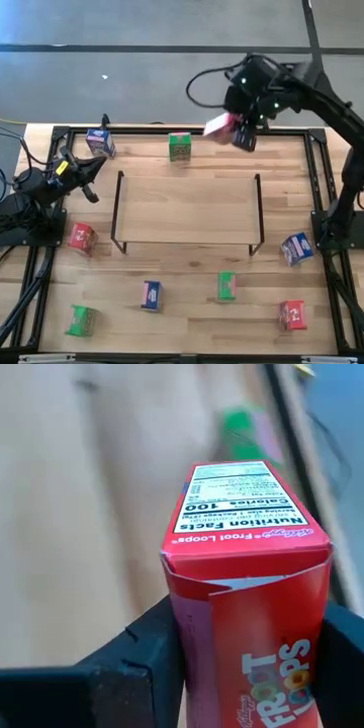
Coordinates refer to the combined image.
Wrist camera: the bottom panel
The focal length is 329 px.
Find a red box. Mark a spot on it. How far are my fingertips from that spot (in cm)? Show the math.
Where the fingertips would meet: at (246, 602), depth ~ 10.9 cm
Red box: at (249, 597), depth ~ 7.3 cm
Ahead = object depth - fingertip depth = 7.3 - 10.9 = -3.6 cm
Right of the fingertips ~ -0.3 cm
Down from the fingertips ~ -0.7 cm
Straight-line distance = sqrt(ahead**2 + right**2 + down**2) = sqrt((-3.6)**2 + (-0.3)**2 + (-0.7)**2) = 3.7 cm
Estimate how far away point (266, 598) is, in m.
0.074
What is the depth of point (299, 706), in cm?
8.6
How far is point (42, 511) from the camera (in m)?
0.286
